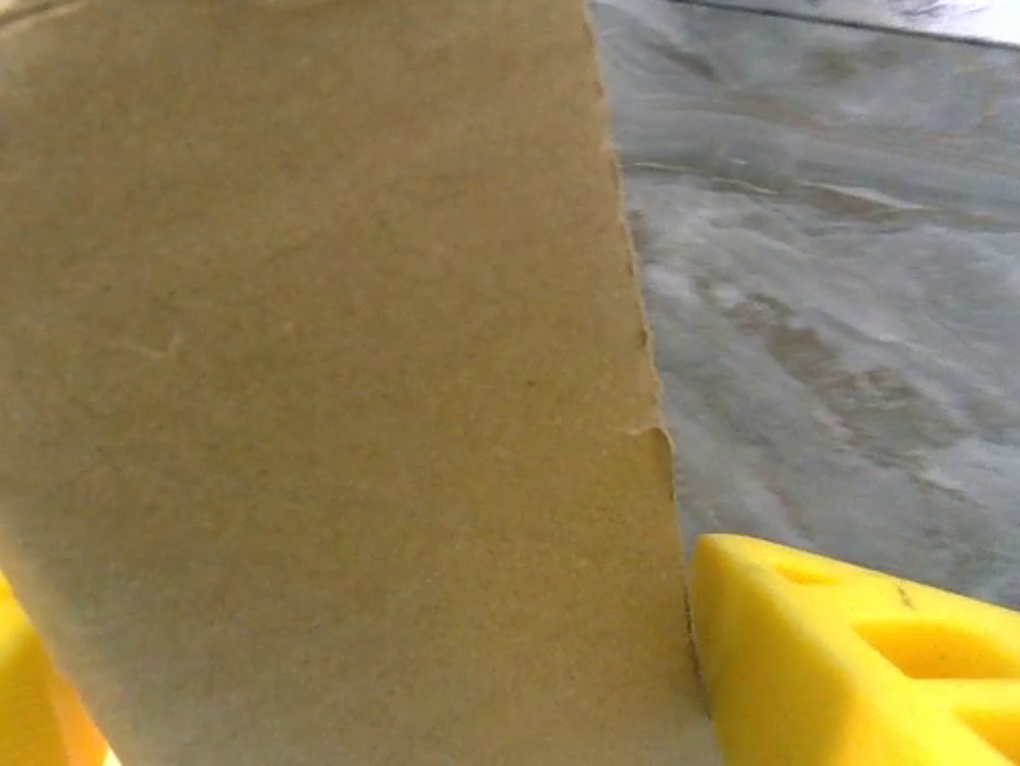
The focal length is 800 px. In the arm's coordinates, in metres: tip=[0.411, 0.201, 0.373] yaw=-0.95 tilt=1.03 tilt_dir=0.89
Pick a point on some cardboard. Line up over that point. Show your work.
Cardboard: pixel (220, 245)
Where the gripper would land: (410, 579)
Gap right in the picture: about 0.011 m (measured parallel to the ground, though from here the point appears left of the landing spot)
Gap up in the picture: about 0.012 m
Picture right, in the arm's axes = (cos(yaw), sin(yaw)) = (cos(-0.95), sin(-0.95)) = (0.582, -0.813)
Picture up, in the arm's axes = (-sin(yaw), cos(yaw)) = (0.813, 0.582)
Move = gap right * picture right + gap up * picture up = 0.011 * (0.582, -0.813) + 0.012 * (0.813, 0.582) = (0.016, -0.002) m
Target = tip + move = (0.411, 0.201) + (0.016, -0.002) = (0.427, 0.199) m
Distance to move = sqrt(0.016^2 + (-0.002)^2) = 0.016 m
Already lined up (within 0.02 m)? 0.016 < 0.02, so yes
